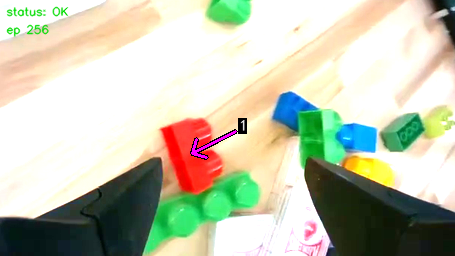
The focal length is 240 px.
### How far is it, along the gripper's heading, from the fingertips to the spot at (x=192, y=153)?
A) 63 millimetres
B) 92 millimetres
B

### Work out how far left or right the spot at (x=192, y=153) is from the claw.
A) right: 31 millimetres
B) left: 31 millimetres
B

